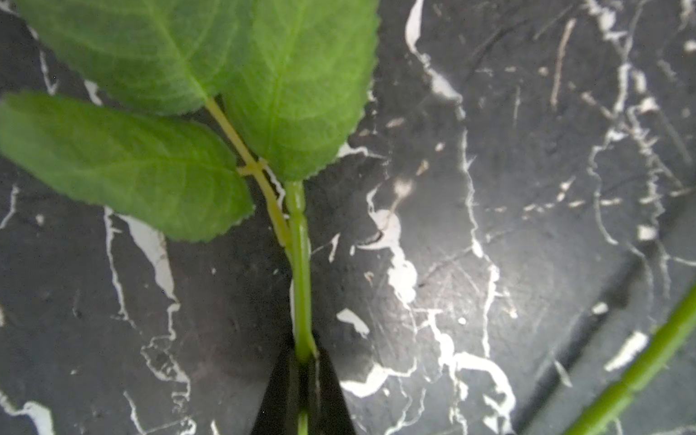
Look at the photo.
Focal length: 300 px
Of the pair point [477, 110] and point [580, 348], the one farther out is point [580, 348].
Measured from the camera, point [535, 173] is 84 mm away.
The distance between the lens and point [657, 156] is 87 mm.
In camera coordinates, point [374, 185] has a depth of 79 mm.
